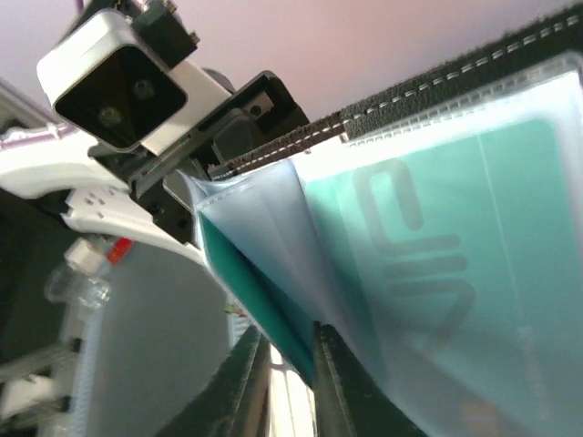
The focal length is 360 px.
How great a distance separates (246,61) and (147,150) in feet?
1.38

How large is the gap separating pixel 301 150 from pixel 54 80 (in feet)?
0.33

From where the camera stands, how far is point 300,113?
7.69 inches

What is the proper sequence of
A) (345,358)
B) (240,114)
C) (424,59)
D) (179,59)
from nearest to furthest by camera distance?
(345,358)
(179,59)
(240,114)
(424,59)

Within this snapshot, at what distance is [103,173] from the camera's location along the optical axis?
12.68 inches

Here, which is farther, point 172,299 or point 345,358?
point 172,299

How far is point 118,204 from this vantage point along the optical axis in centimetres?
46.3

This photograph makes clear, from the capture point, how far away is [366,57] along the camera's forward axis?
656 millimetres

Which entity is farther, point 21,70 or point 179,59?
point 21,70

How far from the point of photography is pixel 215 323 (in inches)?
24.47

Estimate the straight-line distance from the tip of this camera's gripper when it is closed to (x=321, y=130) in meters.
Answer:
0.06

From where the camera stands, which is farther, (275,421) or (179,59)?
(275,421)

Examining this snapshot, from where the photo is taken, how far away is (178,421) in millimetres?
52

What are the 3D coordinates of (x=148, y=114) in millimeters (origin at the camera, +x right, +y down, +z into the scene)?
(-60, -43, 151)

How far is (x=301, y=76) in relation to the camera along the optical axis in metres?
0.67

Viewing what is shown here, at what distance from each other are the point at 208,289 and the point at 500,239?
632 mm

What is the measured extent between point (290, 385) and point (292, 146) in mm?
479

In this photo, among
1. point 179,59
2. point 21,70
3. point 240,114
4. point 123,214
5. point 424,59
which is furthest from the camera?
point 424,59

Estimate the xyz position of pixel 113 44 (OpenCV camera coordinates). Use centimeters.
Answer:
(-6.3, -6.2, 12.7)

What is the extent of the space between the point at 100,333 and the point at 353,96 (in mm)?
725

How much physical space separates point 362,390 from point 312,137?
0.208 ft

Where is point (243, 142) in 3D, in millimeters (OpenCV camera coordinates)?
(-21, -33, 163)

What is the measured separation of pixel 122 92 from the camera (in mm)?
139

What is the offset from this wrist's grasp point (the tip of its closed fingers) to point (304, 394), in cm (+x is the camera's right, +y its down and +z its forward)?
(2.1, 21.2, 39.4)

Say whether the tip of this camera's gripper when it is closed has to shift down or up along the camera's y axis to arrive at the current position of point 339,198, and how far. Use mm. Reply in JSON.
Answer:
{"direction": "up", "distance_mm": 38}

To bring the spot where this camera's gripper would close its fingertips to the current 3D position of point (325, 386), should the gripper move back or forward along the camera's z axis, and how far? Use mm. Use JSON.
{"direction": "back", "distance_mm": 30}

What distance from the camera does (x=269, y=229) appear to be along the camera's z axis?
0.10 metres
